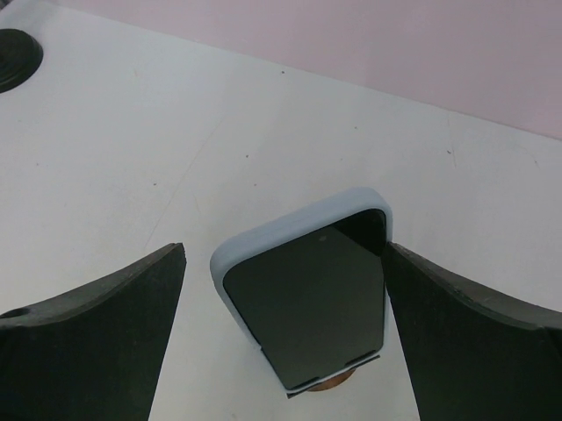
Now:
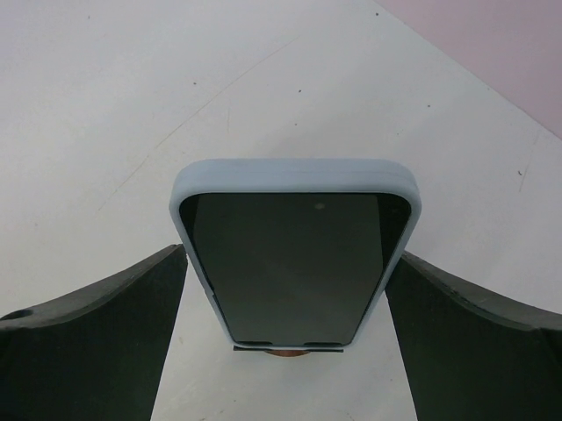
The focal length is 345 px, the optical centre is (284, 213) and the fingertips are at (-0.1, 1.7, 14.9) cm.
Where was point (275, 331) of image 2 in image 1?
[318, 365]
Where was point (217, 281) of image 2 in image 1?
[261, 336]
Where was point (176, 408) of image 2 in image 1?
out of view
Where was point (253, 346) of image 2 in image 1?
[304, 387]
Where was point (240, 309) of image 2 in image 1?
[285, 355]
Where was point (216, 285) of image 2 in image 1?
[261, 339]
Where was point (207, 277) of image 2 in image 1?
[252, 333]
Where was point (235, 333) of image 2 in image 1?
[286, 381]
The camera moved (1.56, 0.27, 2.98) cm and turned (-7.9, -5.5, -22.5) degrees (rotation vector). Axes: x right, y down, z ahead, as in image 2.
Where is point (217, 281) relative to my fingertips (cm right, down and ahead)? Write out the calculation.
Same point in image 1: (261, 336)
Lens distortion: small
Without the rotation = (261, 336) rotated by (7.9, 5.5, 22.5) degrees = (259, 274)
Disparity in x = 259 - 217 = 42 px
Pixels from centre = 259 - 284 = -25 px
Depth = (focal length * move right - pixels from centre * move ahead) / disparity = (345 * 1.56 - (-25) * 2.98) / 42 = (538.2 - (-74.5)) / 42 = 612.7 / 42 = 14.6 cm
Right of the camera = (x - centre x) * depth / focal length = (217 - 284) * 14.6 / 345 = -2.8 cm
Down from the camera = (y - centre y) * depth / focal length = (281 - 213) * 14.6 / 345 = 2.9 cm
From the fingertips = (right, down, depth) - fingertips = (-2.8, 2.9, 14.6) - (-0.1, 1.7, 14.9) = (-2.7, 1.2, -0.3) cm
Between the fingers? maybe
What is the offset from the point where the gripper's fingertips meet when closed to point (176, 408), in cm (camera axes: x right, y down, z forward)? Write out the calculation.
Same point in image 1: out of view, so can't triangulate
Depth by eye ≈ 24.7 cm
Right of the camera ≈ -7.8 cm
Down from the camera ≈ 14.2 cm
From the fingertips = (right, down, depth) - fingertips = (-7.8, 14.2, 24.7) - (-0.1, 1.7, 14.9) = (-7.7, 12.5, 9.8) cm
Between the fingers? no
